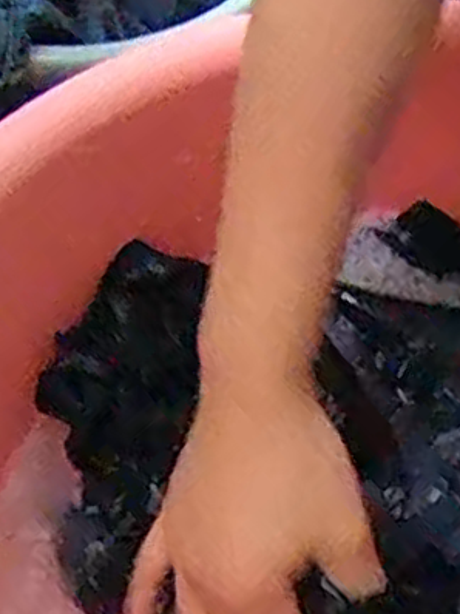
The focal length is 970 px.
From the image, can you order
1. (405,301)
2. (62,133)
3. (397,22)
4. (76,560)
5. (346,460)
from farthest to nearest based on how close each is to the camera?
(405,301)
(76,560)
(62,133)
(346,460)
(397,22)

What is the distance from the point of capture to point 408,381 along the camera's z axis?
478 millimetres

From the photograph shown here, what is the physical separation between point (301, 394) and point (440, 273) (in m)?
0.17

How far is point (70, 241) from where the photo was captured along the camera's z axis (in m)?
0.43

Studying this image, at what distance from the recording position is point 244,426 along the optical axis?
0.37 metres

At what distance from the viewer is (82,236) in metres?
0.44

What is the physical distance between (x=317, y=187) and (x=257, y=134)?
1.11 inches

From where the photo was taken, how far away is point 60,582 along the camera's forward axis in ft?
1.46

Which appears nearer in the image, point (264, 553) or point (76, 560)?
point (264, 553)

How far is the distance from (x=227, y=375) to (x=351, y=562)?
8.1cm

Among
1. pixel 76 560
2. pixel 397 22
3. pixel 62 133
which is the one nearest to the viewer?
pixel 397 22

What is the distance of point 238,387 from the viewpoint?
0.36 meters

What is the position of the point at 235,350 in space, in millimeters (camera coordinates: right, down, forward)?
(2, 16, 363)

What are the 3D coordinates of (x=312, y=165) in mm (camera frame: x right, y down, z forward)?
(29, -50, 336)

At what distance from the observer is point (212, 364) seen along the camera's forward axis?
0.37 metres

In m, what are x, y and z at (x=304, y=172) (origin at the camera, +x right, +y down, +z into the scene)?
(0.026, -0.048, 0.336)

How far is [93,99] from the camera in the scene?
0.41 meters

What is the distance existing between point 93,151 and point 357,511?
7.22 inches

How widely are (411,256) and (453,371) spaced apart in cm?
6.3

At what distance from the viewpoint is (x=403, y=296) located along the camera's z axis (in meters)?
0.49

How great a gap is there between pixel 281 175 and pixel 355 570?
0.15 meters

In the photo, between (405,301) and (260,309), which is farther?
(405,301)

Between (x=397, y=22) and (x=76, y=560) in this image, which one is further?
(x=76, y=560)
